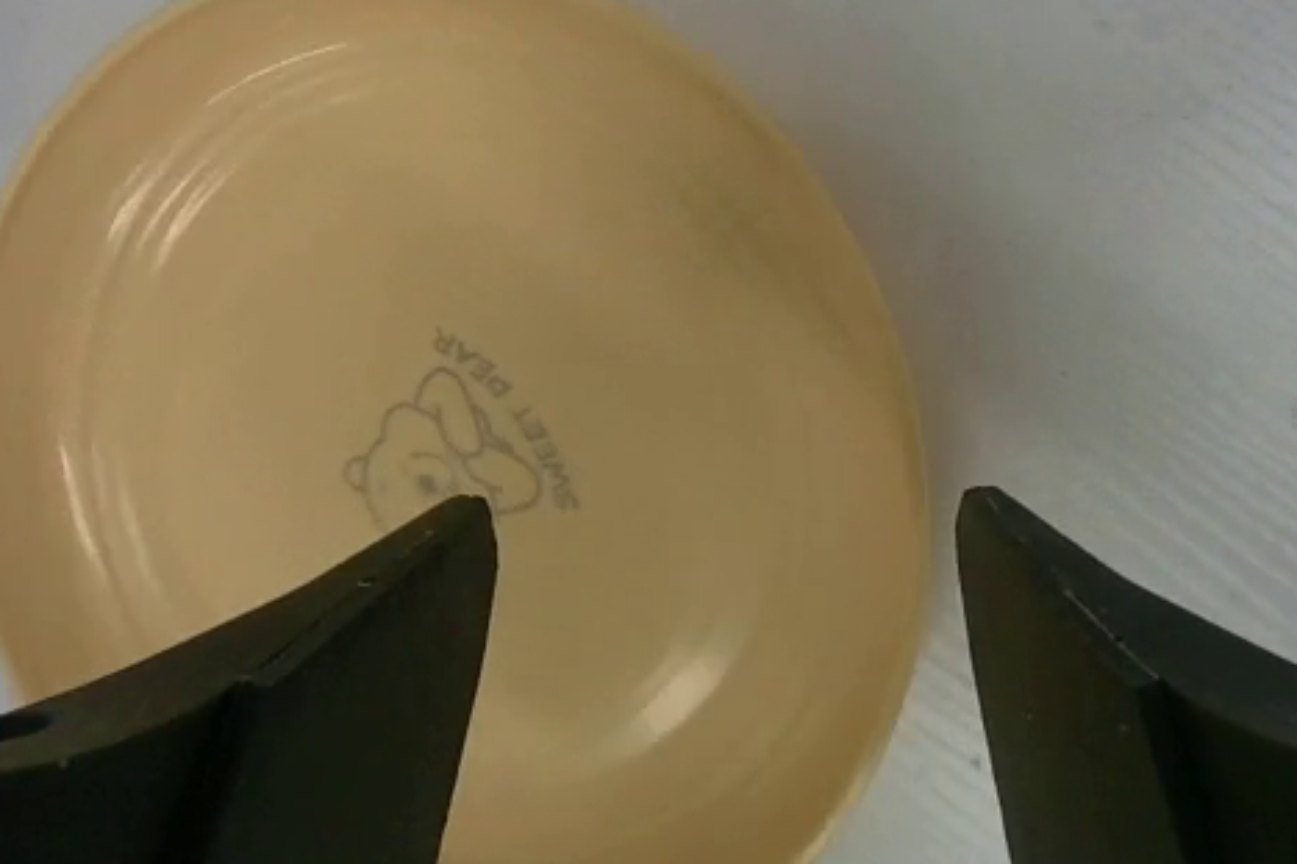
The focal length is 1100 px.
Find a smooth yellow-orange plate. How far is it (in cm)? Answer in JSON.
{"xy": [398, 226], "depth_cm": 21.8}
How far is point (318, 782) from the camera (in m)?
0.089
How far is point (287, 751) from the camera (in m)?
0.084
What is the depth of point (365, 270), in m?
0.223
